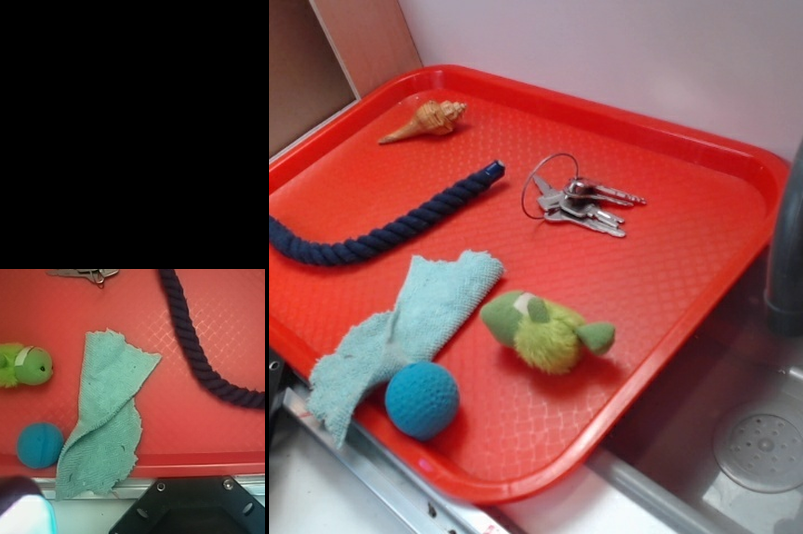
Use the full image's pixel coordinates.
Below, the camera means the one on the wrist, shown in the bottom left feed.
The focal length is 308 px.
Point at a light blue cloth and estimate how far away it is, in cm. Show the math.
Position in the image: (109, 414)
Endpoints: (91, 491), (125, 338)
Size in pixels = √((125 - 91)² + (491 - 338)²) = 157 px
Real size ≈ 14.0 cm
Distance from the camera = focal length · real size / size in pixels = 308 · 14.0 / 157 = 27.5 cm
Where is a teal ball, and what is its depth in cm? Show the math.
Position in the image: (39, 445)
Endpoints: (39, 422), (39, 468)
Size in pixels = 468 - 422 = 46 px
Real size ≈ 3.9 cm
Distance from the camera = focal length · real size / size in pixels = 308 · 3.9 / 46 = 26.1 cm
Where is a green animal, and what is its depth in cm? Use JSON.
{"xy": [15, 366], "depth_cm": 25.9}
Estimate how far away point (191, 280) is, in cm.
29.9
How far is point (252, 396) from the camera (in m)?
0.280
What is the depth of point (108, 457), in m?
0.270
